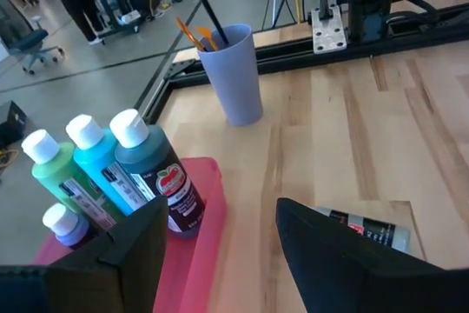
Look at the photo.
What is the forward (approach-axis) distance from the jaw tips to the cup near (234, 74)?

That'd be 293 mm.

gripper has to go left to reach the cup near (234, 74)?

no

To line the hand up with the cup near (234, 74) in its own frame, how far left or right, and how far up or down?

It's 38 mm to the right and 34 mm up.

